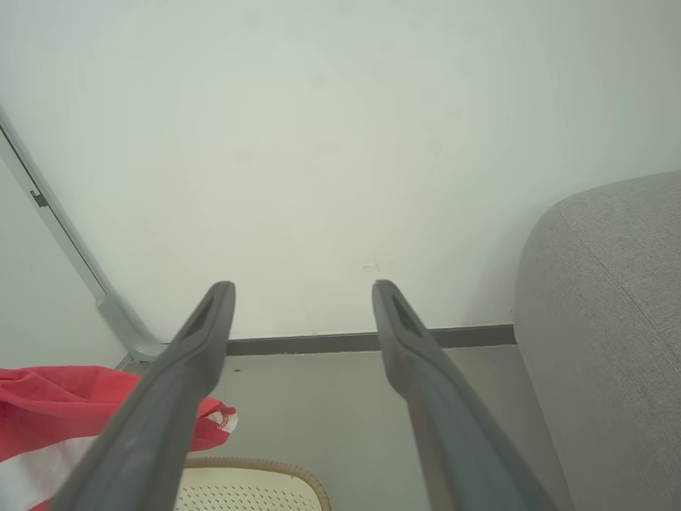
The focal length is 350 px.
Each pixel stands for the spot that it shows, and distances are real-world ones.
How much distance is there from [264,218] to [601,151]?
53.3 cm

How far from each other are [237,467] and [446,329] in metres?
0.471

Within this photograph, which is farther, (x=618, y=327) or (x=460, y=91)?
(x=460, y=91)

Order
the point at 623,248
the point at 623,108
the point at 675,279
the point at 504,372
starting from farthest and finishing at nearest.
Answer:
the point at 504,372, the point at 623,108, the point at 623,248, the point at 675,279

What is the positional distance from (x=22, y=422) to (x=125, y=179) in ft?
1.759

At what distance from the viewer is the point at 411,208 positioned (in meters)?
0.592

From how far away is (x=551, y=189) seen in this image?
21.21 inches

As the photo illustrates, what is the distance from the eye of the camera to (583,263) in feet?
1.183

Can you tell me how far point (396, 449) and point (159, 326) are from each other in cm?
66.6

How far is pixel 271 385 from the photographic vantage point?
0.751m

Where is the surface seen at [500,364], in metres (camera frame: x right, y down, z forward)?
(0.306, 0.209, 0.663)

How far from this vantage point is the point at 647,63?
1.442 feet

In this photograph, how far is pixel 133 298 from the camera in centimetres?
83.0

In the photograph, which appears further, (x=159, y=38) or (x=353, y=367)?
(x=353, y=367)

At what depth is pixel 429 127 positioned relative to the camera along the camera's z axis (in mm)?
524

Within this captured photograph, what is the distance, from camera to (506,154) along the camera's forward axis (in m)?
0.524

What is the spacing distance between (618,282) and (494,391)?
37.9cm

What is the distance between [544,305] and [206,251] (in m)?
0.609

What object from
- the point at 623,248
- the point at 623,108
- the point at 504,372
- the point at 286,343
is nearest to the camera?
the point at 623,248

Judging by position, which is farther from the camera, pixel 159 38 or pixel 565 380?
pixel 159 38

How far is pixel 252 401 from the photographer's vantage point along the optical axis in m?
0.723

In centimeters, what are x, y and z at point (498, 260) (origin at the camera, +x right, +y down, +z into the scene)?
(27.2, 0.8, 61.4)

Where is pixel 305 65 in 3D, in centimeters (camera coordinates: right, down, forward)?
(-5.2, -27.4, 51.0)
